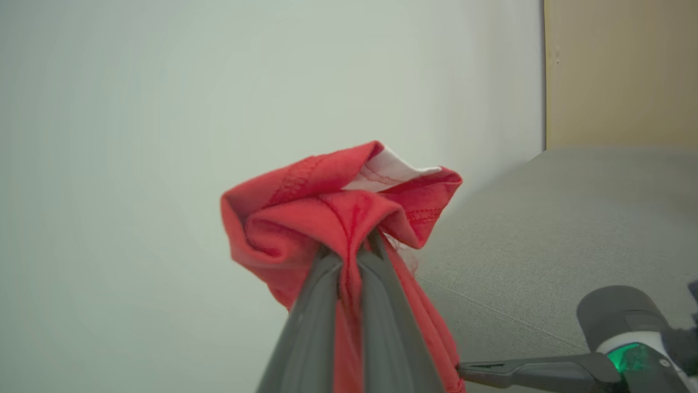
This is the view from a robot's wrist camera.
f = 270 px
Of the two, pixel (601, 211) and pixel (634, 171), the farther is pixel (634, 171).
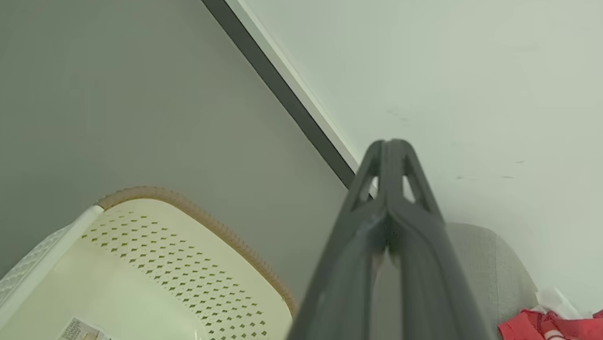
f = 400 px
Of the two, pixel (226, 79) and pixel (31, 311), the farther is pixel (226, 79).
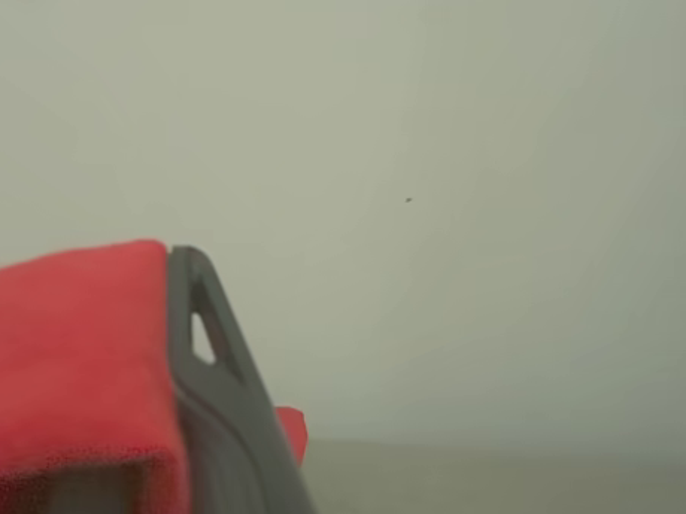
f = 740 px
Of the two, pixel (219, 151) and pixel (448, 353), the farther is pixel (448, 353).
